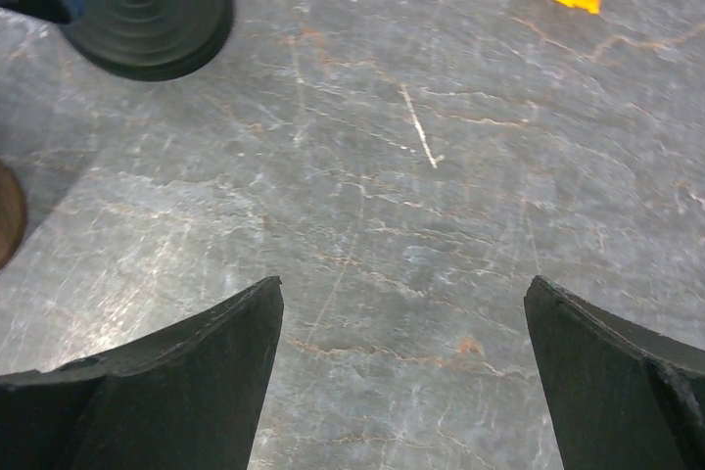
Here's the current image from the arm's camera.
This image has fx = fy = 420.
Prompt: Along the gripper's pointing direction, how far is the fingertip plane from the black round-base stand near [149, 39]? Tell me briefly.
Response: Something like 19.2 centimeters.

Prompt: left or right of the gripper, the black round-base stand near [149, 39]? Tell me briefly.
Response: For the black round-base stand near [149, 39], it's left.

